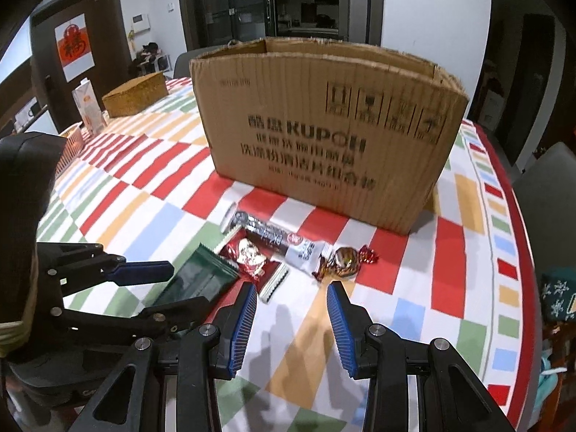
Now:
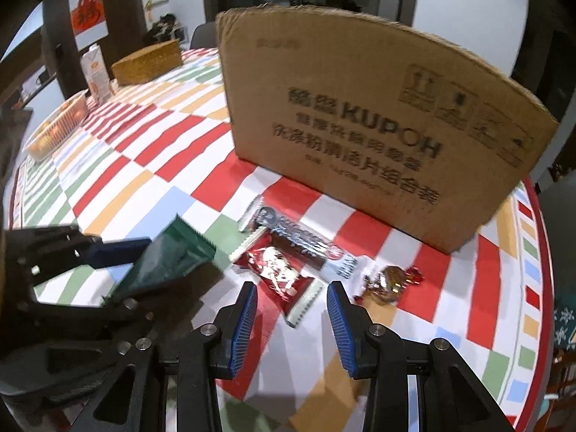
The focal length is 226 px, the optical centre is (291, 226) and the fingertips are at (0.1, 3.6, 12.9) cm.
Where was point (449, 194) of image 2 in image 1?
[383, 180]
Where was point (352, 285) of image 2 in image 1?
[311, 265]
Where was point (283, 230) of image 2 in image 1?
[253, 227]
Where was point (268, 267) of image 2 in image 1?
[242, 254]
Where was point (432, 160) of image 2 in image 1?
[361, 154]
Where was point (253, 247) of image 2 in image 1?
[230, 241]
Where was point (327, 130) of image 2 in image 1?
[279, 144]
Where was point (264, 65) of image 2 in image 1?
[227, 100]
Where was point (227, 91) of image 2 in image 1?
[203, 122]
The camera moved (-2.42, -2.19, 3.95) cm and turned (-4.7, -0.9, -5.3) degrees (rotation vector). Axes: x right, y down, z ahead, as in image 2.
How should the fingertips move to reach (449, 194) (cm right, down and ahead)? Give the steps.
Same point in image 1: (383, 180)
Lens distortion: too large to triangulate
Depth ≈ 12.2 cm
Right of the camera ≈ 10.5 cm
Down from the camera ≈ -2.2 cm
From the fingertips = (right, down, depth) − fingertips = (10.5, -2.2, 12.2) − (0.1, 3.6, 12.9) = (10.4, -5.8, -0.7) cm
Between the fingers? no
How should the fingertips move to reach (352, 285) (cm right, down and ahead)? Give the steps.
Same point in image 1: (311, 265)
Lens distortion: too large to triangulate
Depth ≈ 14.7 cm
Right of the camera ≈ 4.2 cm
Down from the camera ≈ 4.0 cm
From the fingertips = (right, down, depth) − fingertips = (4.2, 4.0, 14.7) − (0.1, 3.6, 12.9) = (4.1, 0.4, 1.8) cm
Between the fingers? no
